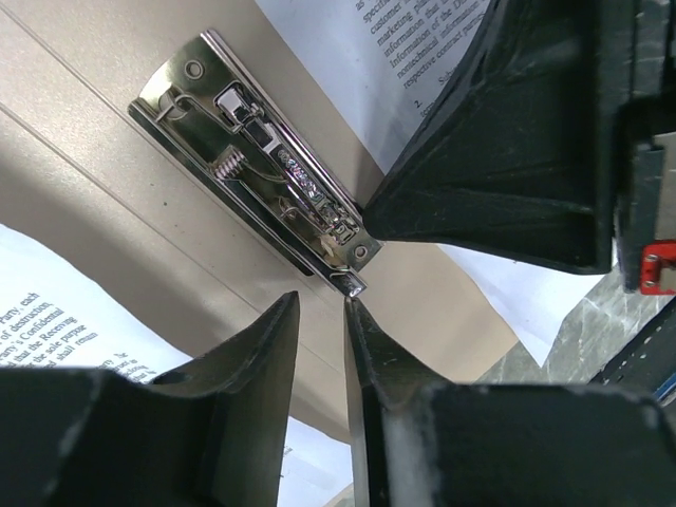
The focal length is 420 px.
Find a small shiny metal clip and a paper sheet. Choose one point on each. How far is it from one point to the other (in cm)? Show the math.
Small shiny metal clip: at (203, 106), depth ≈ 12.7 cm
Paper sheet: at (383, 57), depth ≈ 14.0 cm
Difference in the image plane ≈ 6.1 cm
Depth difference = 14.0 - 12.7 = 1.3 cm
Distance = √(difference in the image plane² + depth difference²) = √(6.1² + 1.3²) = 6.2 cm
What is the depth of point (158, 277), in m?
0.14
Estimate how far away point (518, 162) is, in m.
0.11
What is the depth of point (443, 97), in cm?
12.8
